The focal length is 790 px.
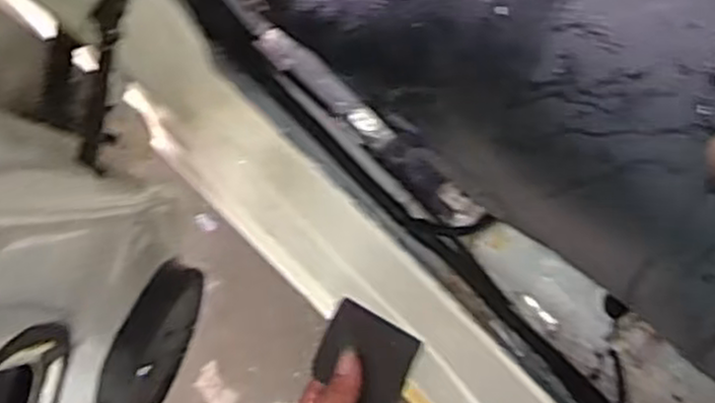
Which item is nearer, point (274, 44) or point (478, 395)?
point (478, 395)

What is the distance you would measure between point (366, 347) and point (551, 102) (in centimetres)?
24.4

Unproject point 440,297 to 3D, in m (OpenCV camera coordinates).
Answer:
(0.088, 0.103, 0.839)

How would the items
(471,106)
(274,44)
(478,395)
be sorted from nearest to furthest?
(471,106) → (478,395) → (274,44)

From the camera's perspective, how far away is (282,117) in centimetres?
86.5

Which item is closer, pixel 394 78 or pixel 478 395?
pixel 394 78

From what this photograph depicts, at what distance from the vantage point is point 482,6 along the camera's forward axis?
655 millimetres

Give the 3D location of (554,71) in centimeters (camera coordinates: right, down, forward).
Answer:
(14.9, -9.8, 60.3)

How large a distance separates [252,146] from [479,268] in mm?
281

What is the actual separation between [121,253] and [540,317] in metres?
0.457

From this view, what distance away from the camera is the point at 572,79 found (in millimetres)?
592

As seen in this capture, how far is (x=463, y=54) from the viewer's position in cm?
67.4

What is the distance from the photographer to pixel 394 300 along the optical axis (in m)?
0.862

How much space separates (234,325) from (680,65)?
82.5cm

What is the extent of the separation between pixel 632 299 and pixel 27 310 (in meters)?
0.439

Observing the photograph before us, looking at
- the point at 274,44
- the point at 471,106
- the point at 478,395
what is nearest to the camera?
the point at 471,106

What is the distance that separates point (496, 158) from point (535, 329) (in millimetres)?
264

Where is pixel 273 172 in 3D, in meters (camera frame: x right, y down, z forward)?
(-0.092, -0.031, 0.856)

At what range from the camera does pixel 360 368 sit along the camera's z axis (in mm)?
508

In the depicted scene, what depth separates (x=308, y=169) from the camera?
0.837 m

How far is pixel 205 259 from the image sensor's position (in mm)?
1191

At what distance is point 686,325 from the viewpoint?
0.590 metres
